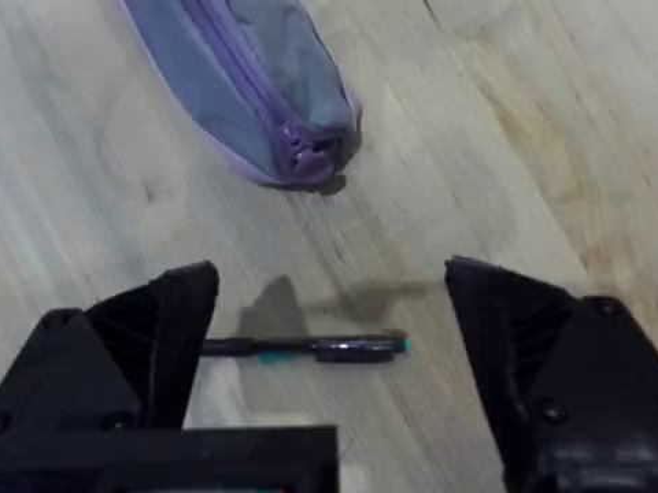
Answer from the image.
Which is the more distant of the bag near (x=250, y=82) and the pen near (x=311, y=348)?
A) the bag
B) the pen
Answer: B
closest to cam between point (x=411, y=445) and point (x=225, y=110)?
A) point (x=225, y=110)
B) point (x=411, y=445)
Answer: A
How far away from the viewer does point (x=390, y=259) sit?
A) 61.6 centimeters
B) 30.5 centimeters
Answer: B
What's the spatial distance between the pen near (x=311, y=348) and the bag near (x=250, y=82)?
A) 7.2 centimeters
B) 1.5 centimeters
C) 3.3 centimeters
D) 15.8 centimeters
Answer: D
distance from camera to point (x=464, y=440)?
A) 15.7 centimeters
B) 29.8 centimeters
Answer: B
